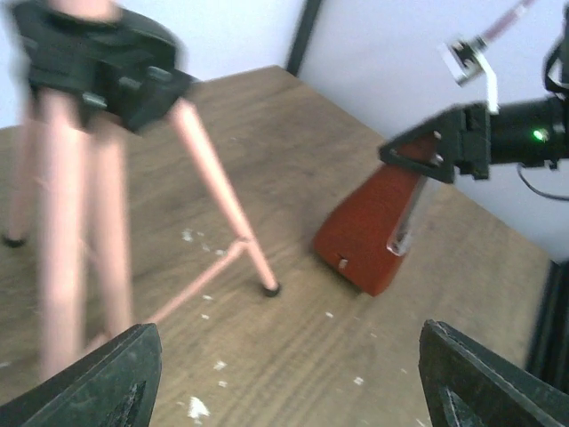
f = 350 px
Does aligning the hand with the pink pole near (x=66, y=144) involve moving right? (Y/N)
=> N
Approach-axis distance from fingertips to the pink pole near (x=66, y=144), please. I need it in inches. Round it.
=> 2 in
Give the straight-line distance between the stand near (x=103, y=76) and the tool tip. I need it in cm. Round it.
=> 10 cm
